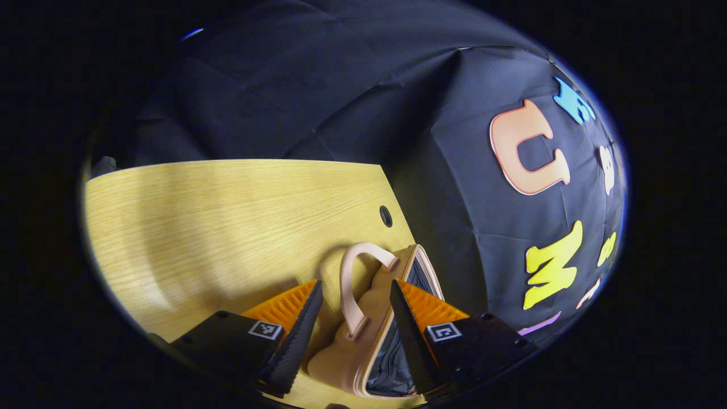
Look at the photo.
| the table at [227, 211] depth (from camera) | 4 inches |
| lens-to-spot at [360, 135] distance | 18 inches |
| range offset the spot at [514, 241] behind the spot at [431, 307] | 11 inches |
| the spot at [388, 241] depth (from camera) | 12 inches |
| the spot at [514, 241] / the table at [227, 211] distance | 24 inches |
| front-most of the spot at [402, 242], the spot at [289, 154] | the spot at [402, 242] |
